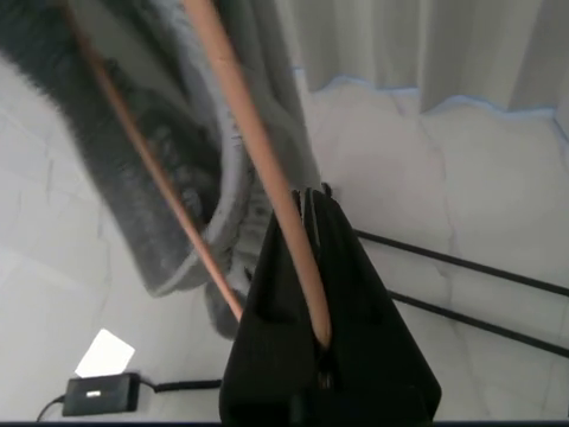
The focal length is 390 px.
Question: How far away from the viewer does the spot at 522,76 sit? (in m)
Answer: roughly 1.102 m

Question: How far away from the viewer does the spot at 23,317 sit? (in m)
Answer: roughly 1.290 m

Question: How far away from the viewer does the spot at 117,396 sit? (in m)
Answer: roughly 1.051 m

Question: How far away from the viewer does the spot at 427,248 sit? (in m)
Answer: roughly 1.089 m

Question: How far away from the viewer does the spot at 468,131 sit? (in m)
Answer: roughly 1.238 m

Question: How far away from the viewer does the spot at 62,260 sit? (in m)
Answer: roughly 1.375 m

